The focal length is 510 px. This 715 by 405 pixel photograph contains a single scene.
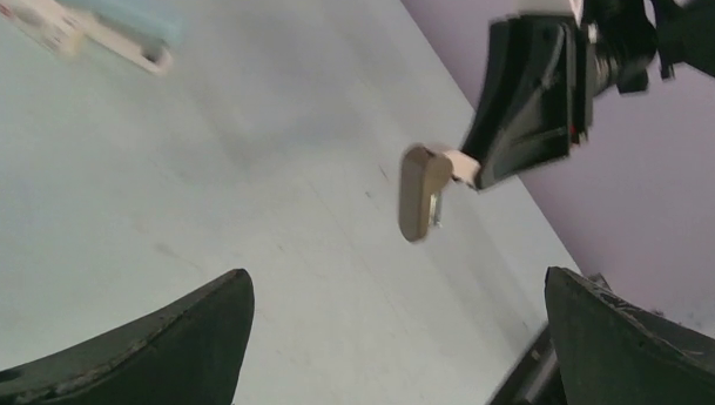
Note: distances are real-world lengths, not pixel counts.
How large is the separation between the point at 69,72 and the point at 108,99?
1.24 inches

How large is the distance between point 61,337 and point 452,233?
42.7 centimetres

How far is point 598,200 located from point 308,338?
60.1cm

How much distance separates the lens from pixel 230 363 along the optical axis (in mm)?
130

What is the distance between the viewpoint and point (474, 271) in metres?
0.603

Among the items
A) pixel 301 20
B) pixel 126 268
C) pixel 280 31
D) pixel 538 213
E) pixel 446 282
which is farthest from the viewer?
pixel 538 213

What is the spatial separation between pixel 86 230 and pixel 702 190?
784 millimetres

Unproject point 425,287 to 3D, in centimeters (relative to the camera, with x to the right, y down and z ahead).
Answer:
(7.4, 9.1, 53.3)

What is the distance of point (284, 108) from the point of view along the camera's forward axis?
539 mm

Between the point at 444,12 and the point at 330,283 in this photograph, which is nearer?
the point at 330,283

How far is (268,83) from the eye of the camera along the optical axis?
544 millimetres

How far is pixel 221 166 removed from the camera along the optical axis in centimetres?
44.7

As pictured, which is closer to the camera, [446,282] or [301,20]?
[446,282]

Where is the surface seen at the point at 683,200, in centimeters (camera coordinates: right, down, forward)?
(49.9, -0.4, 72.6)

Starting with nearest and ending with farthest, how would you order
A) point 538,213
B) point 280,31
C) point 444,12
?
point 280,31 < point 538,213 < point 444,12

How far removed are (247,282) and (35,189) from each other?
0.864ft

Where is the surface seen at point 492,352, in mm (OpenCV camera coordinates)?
(151, 168, 546)

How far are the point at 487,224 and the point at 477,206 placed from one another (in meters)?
0.030

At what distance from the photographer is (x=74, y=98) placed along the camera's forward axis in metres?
0.394

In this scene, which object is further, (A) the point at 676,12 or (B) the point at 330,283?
(B) the point at 330,283

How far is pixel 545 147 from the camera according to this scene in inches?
14.29

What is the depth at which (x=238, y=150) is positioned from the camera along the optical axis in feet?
1.539

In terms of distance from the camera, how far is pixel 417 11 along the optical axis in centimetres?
91.5
